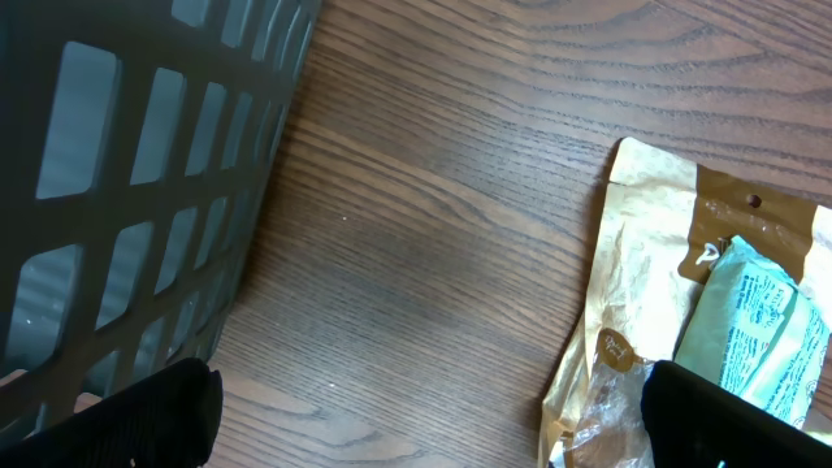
Say someone nudges the teal packet at (762, 324) straight away from the middle of the picture. Would it slide right or left? -> Right
To put the teal packet at (762, 324) at the image centre by turning the camera, should the camera turn left or right? -> Right
